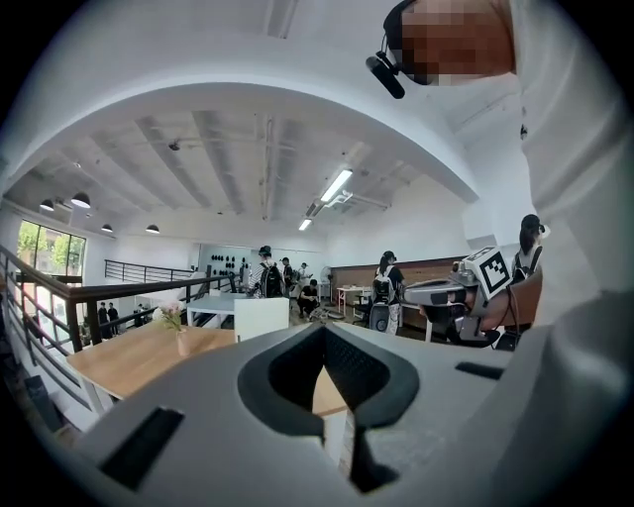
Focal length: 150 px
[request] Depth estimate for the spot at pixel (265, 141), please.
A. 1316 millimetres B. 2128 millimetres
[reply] B.
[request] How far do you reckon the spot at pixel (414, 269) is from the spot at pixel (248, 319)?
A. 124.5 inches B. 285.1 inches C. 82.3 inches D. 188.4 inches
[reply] A.
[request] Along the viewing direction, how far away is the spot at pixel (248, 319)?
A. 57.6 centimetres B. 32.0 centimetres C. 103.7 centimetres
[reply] A.
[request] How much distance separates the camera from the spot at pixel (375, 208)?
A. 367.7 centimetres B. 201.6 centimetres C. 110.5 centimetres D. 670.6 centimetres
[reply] A.
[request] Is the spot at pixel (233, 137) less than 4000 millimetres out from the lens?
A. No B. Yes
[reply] B.
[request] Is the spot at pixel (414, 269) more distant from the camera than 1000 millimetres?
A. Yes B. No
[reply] A.
